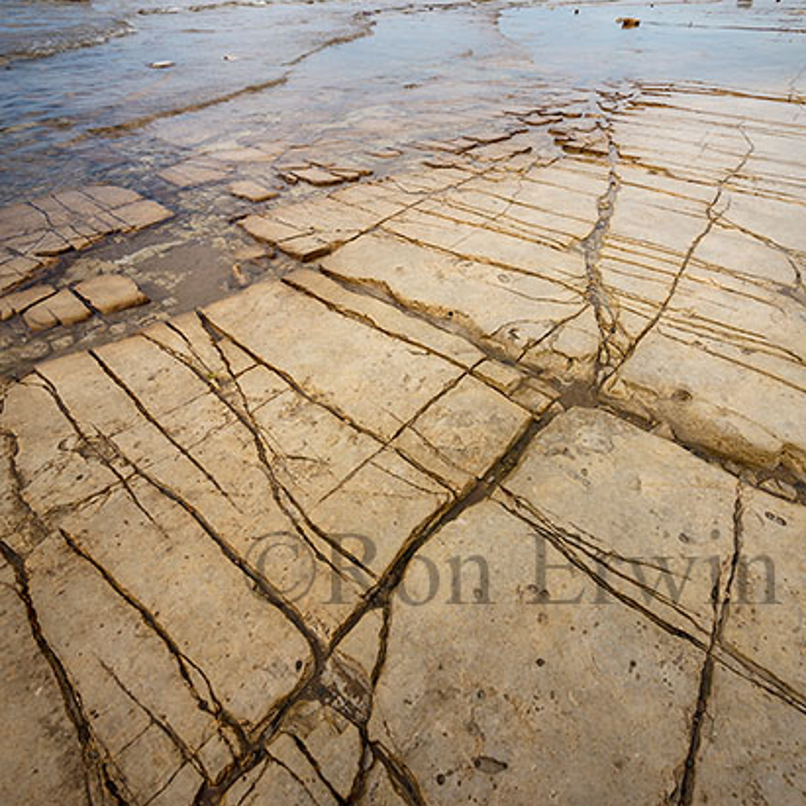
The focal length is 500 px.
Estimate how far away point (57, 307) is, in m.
2.734
